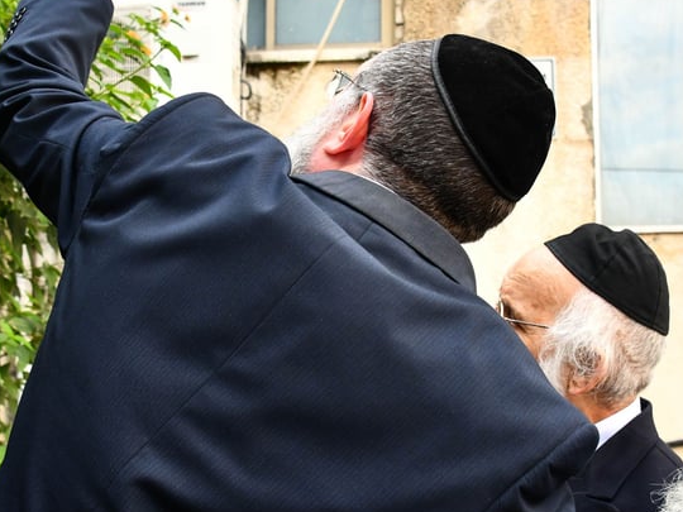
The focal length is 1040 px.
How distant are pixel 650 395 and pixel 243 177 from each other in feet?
15.4

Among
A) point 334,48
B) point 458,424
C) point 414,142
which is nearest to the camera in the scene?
point 458,424

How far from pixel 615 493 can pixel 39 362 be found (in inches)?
61.0

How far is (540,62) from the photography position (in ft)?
19.7

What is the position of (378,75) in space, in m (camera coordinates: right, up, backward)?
(0.06, 0.29, -1.68)

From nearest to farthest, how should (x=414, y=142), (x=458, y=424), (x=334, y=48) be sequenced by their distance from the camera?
(x=458, y=424), (x=414, y=142), (x=334, y=48)

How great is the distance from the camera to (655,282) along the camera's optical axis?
9.44 feet

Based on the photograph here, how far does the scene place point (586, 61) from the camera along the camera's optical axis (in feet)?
19.6

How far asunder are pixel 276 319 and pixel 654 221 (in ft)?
16.6

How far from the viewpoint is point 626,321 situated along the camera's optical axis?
2.82 m

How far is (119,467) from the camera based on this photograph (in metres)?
1.33

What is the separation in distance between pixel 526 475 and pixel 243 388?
0.38 metres

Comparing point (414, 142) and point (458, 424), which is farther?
point (414, 142)

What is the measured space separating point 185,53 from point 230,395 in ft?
15.0

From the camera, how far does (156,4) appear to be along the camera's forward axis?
5.74 meters

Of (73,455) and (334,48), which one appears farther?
(334,48)

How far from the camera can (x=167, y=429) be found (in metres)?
1.34

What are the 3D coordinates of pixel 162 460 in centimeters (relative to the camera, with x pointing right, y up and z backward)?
(-23, -26, -133)

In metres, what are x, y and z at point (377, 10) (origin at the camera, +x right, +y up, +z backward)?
(0.22, 1.48, -6.35)

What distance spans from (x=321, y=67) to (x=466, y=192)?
4742mm

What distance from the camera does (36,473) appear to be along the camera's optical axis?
4.59 feet

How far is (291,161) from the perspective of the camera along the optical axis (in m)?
1.70

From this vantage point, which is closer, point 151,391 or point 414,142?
point 151,391
